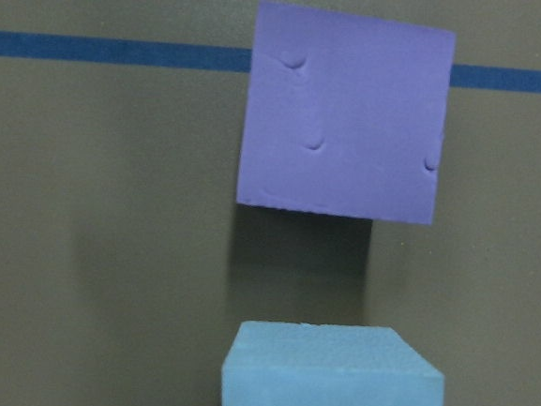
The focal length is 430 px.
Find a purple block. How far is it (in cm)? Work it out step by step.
Position in the image: (349, 91)
Edges: (248, 102), (442, 126)
Span in pixels = sqrt((442 - 248)**2 + (126 - 102)**2) = 195 px
True span ~ 5.9 cm
Depth = focal length * true span / span in pixels = 430 * 5.9 / 195 = 13.0 cm
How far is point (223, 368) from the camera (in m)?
0.11
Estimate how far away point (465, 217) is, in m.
0.20
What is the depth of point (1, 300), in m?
0.18
